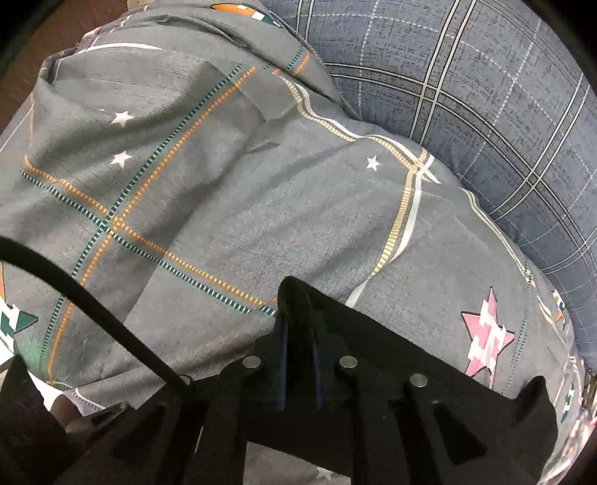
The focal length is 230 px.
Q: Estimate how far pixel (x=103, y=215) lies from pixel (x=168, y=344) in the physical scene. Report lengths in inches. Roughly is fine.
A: 4
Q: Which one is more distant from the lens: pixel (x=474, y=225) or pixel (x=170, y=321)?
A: pixel (x=474, y=225)
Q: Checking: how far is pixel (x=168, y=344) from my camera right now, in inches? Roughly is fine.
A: 6
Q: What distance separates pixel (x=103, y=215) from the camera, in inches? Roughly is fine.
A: 5
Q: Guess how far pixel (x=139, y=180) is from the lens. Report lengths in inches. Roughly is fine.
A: 5
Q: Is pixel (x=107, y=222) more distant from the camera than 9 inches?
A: no
